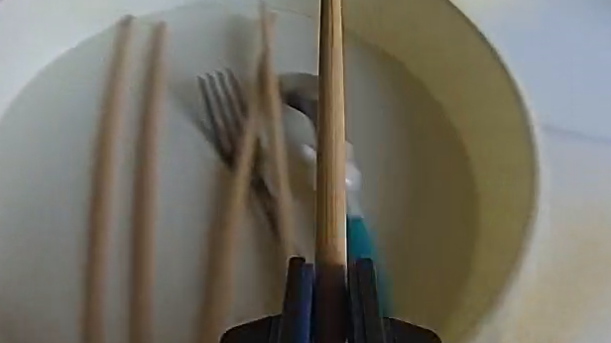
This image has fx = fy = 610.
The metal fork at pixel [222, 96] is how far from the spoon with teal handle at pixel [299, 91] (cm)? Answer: 4.1 cm
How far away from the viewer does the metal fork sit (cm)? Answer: 32.4 cm
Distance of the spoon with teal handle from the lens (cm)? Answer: 32.2 cm
